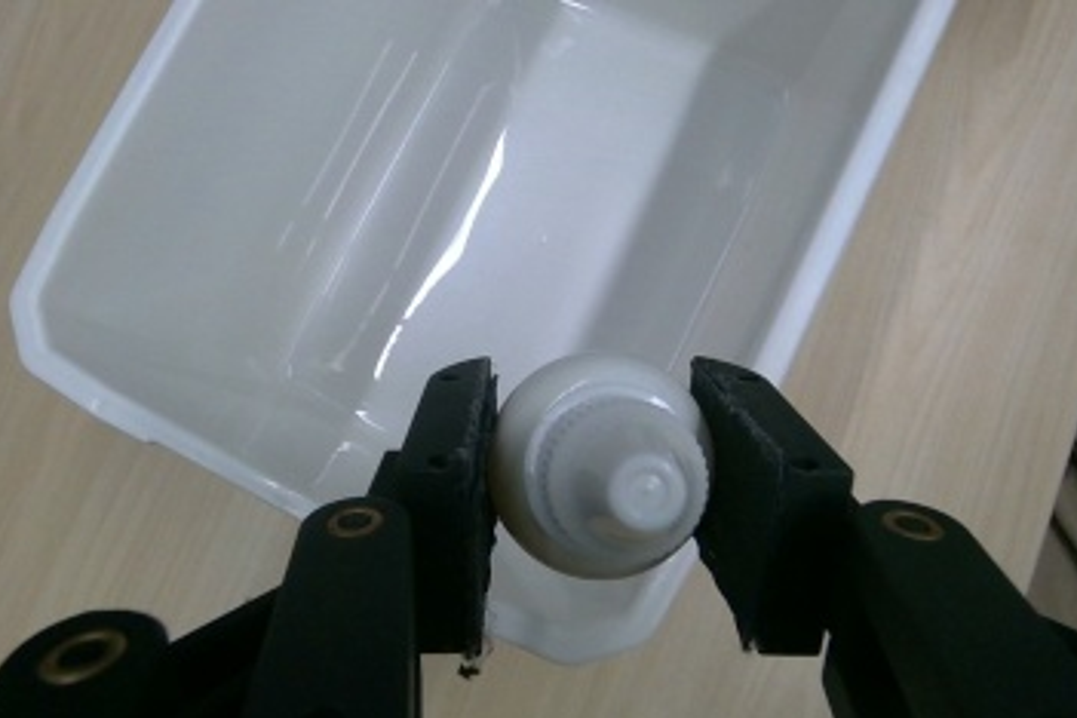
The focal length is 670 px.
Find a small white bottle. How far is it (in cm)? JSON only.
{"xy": [602, 483], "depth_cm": 8.0}
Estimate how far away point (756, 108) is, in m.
0.287
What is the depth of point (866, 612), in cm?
6.5
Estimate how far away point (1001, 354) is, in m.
0.269
